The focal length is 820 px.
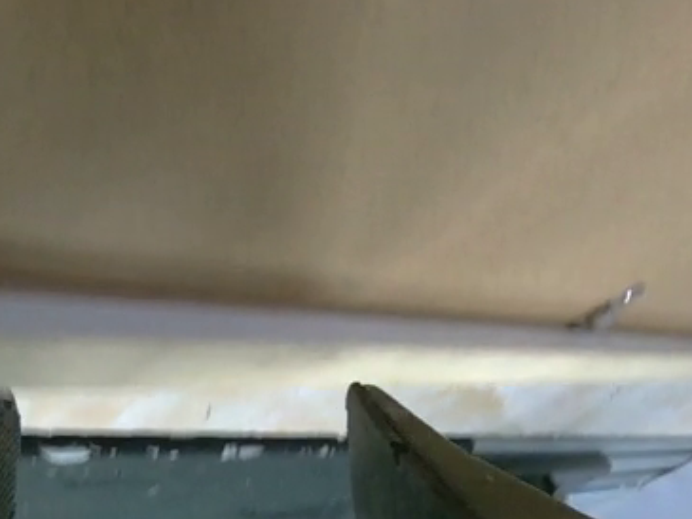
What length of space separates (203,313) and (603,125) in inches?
3.38

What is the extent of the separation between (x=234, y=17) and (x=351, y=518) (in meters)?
0.28

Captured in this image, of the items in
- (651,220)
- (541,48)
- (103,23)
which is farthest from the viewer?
(651,220)

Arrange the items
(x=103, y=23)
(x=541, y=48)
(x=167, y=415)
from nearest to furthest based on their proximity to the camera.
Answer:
(x=103, y=23) → (x=541, y=48) → (x=167, y=415)

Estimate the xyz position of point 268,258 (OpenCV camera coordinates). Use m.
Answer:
(-0.015, 0.000, 0.158)

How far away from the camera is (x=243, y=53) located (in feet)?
0.36

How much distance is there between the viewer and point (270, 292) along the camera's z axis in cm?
17.0

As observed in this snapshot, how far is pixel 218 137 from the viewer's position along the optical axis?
0.12m

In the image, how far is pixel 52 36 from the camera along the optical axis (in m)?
0.09

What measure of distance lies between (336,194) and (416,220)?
2.7 centimetres

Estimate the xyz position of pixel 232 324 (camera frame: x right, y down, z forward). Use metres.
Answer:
(-0.024, 0.014, 0.169)

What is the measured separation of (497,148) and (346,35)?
54 millimetres

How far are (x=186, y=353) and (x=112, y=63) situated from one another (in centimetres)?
8.6

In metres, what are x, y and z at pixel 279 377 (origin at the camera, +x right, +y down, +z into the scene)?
(-0.017, 0.030, 0.208)

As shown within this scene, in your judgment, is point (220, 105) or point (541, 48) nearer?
point (220, 105)

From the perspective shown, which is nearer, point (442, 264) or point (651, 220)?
point (442, 264)

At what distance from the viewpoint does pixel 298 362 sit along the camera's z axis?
202mm

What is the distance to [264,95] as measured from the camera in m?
0.12

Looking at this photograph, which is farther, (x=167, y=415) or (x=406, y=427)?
(x=167, y=415)

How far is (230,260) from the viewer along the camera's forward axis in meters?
0.15

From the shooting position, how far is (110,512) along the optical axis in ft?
0.77

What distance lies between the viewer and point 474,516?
90 mm

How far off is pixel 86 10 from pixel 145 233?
0.158 feet
